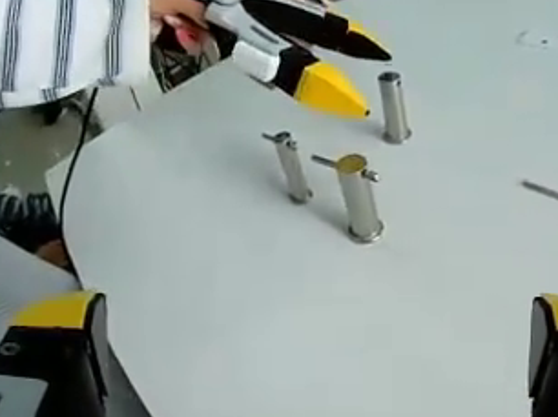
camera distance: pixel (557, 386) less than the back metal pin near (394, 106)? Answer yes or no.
Yes.
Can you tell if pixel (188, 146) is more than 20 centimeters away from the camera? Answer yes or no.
Yes.
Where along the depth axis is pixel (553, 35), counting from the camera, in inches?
15.8 inches.
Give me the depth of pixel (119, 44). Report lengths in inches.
10.3 inches or so.
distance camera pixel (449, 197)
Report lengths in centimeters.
Approximately 27.2 centimeters.
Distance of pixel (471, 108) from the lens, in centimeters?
I'd estimate 34.2 centimeters.
